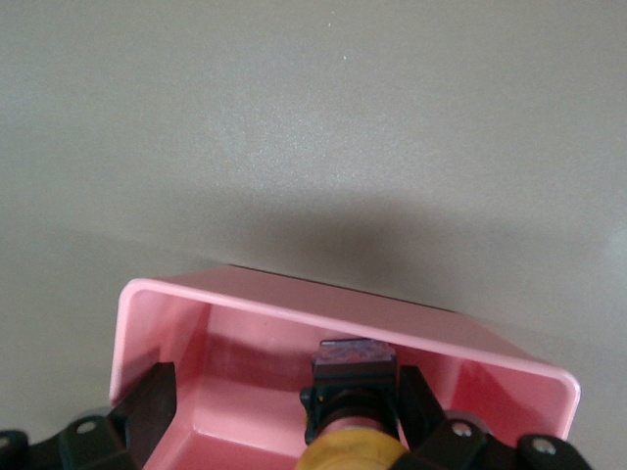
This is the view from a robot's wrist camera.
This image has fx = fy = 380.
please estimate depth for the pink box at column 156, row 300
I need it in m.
approx. 0.133m
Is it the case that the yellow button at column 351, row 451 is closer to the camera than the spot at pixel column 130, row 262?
yes
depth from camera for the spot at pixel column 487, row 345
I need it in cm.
approx. 12.6cm
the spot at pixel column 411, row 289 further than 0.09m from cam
yes
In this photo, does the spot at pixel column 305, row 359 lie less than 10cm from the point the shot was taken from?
no
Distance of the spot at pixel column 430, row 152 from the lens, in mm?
approx. 176mm
